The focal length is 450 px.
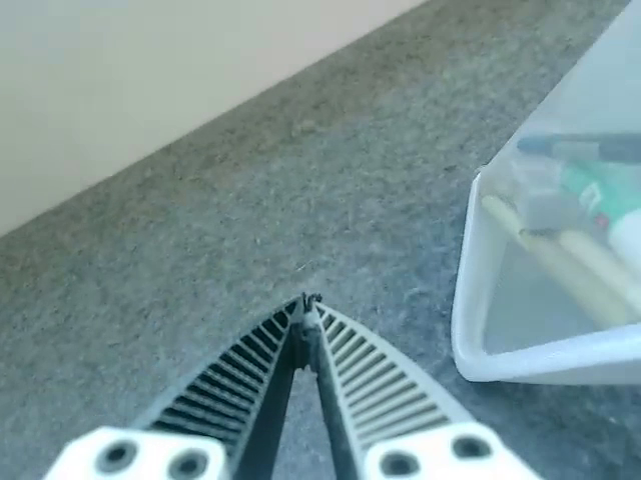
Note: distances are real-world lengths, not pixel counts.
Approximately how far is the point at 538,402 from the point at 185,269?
23.9 cm

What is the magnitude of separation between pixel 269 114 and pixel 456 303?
0.271 m

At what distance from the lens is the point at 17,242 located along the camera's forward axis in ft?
1.409

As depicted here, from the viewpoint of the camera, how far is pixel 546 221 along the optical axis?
0.842ft

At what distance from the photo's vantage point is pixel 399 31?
45.4 centimetres

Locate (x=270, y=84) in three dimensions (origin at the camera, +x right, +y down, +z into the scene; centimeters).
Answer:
(-5.2, -15.7, 46.8)

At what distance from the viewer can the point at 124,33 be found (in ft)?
1.267

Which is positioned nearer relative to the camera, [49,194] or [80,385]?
[80,385]

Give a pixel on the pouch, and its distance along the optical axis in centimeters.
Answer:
(463, 311), 24.1 centimeters

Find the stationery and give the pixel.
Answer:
[589, 192]

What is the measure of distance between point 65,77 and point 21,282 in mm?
180

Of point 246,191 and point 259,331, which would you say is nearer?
point 259,331

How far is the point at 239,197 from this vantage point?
1.213ft

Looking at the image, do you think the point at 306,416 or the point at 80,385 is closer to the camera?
the point at 306,416

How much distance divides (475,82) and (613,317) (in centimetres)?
22.5

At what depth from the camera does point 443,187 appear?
30.3cm

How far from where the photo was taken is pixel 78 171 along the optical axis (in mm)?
449

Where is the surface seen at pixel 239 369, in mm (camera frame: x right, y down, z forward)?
(-18, 29, 100)

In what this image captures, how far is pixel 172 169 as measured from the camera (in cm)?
42.6
